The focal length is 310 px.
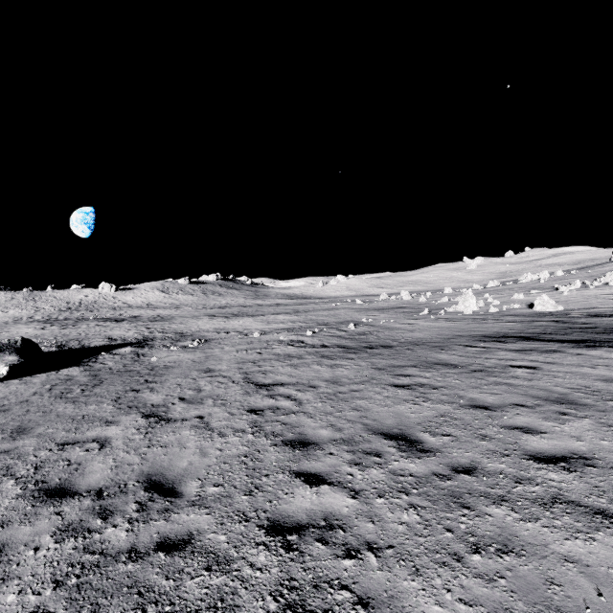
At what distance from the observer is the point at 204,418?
24.7ft

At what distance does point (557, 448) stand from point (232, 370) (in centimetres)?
1020

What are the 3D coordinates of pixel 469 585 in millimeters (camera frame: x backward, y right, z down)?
(-2869, 1529, 2614)

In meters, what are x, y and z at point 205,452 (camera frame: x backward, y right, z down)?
(-5.79, -1.91, 2.76)

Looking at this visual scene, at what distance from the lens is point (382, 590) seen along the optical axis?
289cm

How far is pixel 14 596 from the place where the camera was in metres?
3.14

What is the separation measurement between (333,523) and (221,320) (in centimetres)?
3243

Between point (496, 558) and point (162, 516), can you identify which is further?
point (162, 516)

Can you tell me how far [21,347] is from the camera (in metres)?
16.6

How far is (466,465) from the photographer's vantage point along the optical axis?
4.73 meters

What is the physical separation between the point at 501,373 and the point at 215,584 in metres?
9.18

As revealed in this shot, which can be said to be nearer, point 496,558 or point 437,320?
point 496,558

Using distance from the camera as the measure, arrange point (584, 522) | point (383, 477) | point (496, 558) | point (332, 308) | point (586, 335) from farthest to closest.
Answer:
point (332, 308), point (586, 335), point (383, 477), point (584, 522), point (496, 558)

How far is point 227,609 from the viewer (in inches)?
111

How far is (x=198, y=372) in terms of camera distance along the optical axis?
1268 cm

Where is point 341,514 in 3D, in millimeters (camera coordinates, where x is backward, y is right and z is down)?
(-3904, 445, 2654)

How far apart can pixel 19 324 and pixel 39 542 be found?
168 ft

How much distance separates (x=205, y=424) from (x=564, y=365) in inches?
419

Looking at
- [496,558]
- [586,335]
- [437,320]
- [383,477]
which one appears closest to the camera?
[496,558]

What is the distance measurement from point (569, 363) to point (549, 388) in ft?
9.71

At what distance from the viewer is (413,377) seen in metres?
9.41

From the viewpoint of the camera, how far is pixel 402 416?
671cm

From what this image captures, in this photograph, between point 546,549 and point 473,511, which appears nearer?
point 546,549
